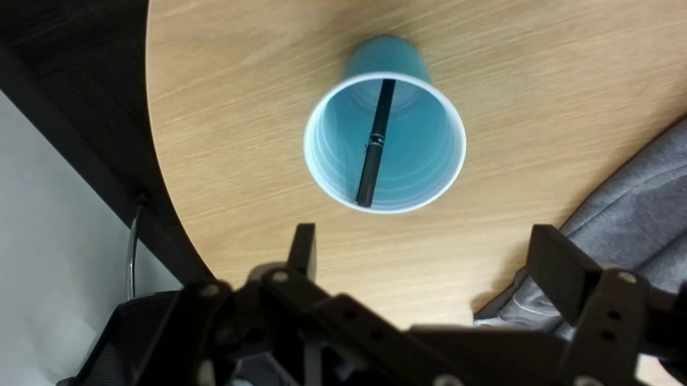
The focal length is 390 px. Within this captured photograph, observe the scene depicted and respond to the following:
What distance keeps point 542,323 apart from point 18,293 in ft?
3.925

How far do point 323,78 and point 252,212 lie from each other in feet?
0.581

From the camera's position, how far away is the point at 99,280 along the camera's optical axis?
1239mm

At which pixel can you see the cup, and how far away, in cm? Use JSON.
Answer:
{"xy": [425, 145], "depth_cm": 28.0}

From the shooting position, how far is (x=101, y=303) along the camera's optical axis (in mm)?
1228

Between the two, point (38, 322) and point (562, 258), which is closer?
point (562, 258)

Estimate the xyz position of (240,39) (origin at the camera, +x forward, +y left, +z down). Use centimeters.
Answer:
(31.6, 8.2, -12.3)

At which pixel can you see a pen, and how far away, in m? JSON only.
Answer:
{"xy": [378, 138], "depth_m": 0.265}

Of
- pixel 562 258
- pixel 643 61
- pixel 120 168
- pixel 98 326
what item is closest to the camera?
pixel 562 258

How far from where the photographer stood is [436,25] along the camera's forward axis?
29.9 centimetres

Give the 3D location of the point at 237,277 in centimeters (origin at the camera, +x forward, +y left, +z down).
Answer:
(50.7, 13.6, 10.8)

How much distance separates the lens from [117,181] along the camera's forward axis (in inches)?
52.89

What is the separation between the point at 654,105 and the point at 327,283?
1.250ft

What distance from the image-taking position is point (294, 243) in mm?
138

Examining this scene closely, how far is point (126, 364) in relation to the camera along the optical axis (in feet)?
3.597

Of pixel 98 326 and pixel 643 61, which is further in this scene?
pixel 98 326

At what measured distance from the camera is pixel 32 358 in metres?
1.011

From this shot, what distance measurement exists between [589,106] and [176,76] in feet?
1.145

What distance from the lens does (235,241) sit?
1.529 feet
